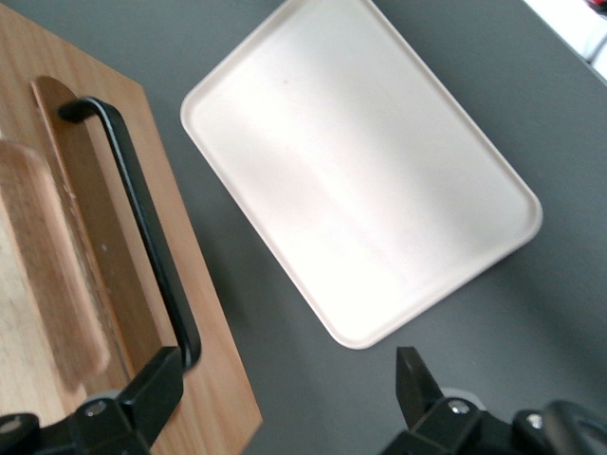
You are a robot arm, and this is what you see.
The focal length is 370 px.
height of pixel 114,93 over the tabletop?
205 mm

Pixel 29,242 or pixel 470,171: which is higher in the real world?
Pixel 29,242

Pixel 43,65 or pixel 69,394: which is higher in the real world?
Pixel 69,394

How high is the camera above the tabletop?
443 mm

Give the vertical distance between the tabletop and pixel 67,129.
265 mm

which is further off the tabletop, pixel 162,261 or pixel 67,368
Pixel 67,368

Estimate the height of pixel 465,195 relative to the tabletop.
0 mm

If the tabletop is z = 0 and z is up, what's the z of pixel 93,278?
276 mm

